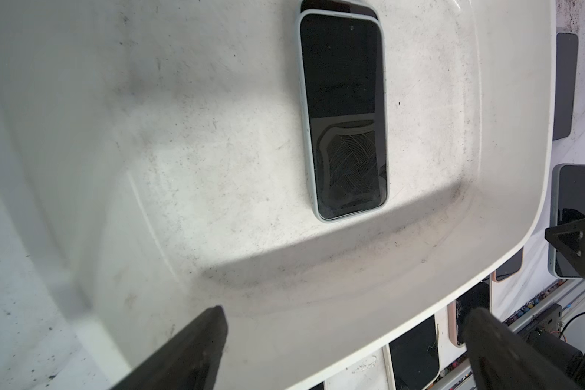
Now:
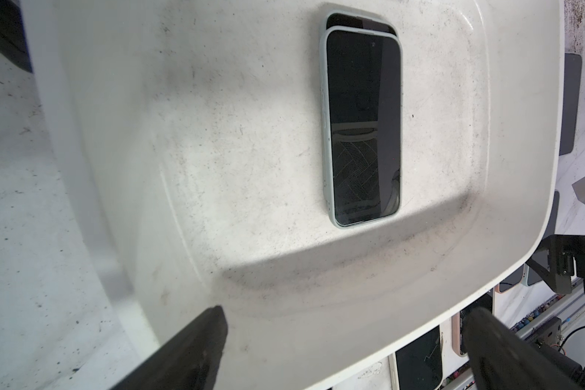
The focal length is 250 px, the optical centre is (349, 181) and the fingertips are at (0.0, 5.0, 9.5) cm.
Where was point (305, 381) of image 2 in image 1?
[290, 379]
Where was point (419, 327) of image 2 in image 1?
[411, 318]
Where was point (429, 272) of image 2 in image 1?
[420, 264]
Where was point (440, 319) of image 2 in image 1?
[434, 309]
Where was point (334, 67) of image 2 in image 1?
[310, 53]
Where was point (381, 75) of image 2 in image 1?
[362, 61]
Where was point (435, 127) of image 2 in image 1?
[424, 115]
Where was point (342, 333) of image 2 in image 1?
[329, 329]
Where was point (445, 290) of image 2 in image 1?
[438, 281]
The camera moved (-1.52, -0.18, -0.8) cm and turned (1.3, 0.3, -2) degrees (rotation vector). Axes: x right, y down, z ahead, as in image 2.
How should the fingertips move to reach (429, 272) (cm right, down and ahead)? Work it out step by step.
Match in image 1: (420, 264)
Lens distortion: small
Without the rotation = (420, 264) rotated by (-1.3, -0.3, 2) degrees = (416, 273)
Disparity in x = 416 - 429 = -13 px
Pixels from centre = 416 - 349 = 67 px
Depth = (focal length * move right - pixels from centre * move ahead) / disparity = (250 * (-1.52) - 67 * (-0.8)) / (-13) = (-380 - (-53.6)) / (-13) = -326.4 / (-13) = 25.1 cm
Right of the camera ~ 8.1 cm
Down from the camera ~ 8.6 cm
Offset = (right, down, depth) - fingertips = (8.1, 8.6, 25.1) - (0.0, 5.0, 9.5) = (8.1, 3.6, 15.6) cm
Between the fingers? no
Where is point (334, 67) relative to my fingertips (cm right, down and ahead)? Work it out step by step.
Match in image 1: (310, 53)
Lens distortion: small
Without the rotation = (310, 53) rotated by (-1.3, -0.3, 2) degrees = (313, 59)
Disparity in x = 313 - 334 = -21 px
Pixels from centre = 313 - 349 = -36 px
Depth = (focal length * move right - pixels from centre * move ahead) / disparity = (250 * (-1.52) - (-36) * (-0.8)) / (-21) = (-380 - 28.8) / (-21) = -408.8 / (-21) = 19.5 cm
Right of the camera ~ -1.2 cm
Down from the camera ~ -8.3 cm
Offset = (right, down, depth) - fingertips = (-1.2, -8.3, 19.5) - (0.0, 5.0, 9.5) = (-1.2, -13.3, 10.0) cm
Between the fingers? no
